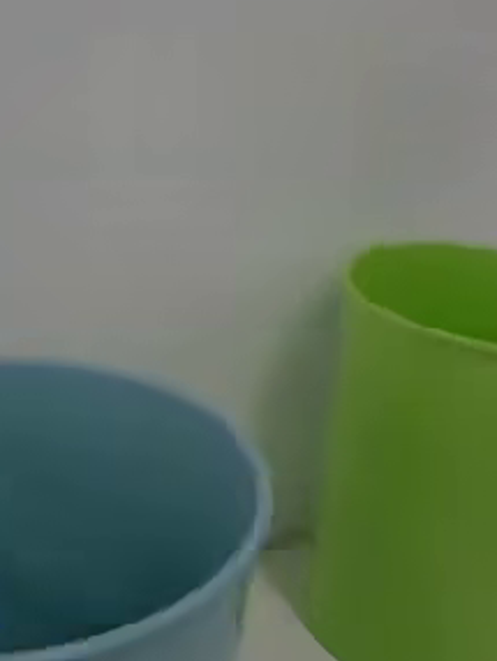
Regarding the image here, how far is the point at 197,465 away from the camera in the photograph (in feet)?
1.11

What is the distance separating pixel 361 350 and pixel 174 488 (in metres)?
0.15

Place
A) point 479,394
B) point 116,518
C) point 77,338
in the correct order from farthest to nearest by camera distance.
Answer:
point 77,338 > point 479,394 > point 116,518

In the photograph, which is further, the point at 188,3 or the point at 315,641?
the point at 315,641

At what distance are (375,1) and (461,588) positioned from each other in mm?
322

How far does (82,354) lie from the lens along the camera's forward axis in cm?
49.4

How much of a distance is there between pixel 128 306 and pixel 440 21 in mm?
241

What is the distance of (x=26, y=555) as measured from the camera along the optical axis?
1.250 ft

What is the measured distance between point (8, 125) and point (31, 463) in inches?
6.28

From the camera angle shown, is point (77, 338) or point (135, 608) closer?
point (135, 608)

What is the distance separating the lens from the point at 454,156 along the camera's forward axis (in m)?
0.56

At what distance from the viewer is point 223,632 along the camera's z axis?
0.852 feet

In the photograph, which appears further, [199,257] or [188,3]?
[199,257]

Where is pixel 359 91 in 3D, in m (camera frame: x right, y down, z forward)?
(0.063, -0.135, 0.508)

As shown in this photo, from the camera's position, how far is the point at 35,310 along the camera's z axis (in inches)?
18.55

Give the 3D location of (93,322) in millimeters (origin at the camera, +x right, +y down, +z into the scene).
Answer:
(-80, -4, 489)

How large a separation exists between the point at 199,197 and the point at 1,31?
129mm

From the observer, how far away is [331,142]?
51.3 cm

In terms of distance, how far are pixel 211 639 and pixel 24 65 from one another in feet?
0.92

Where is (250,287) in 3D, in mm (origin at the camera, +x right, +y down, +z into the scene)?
(2, -25, 528)

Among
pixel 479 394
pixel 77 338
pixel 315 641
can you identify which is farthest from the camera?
pixel 315 641

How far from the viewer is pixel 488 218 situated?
0.60m

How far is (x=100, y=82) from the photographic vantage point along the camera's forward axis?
440mm
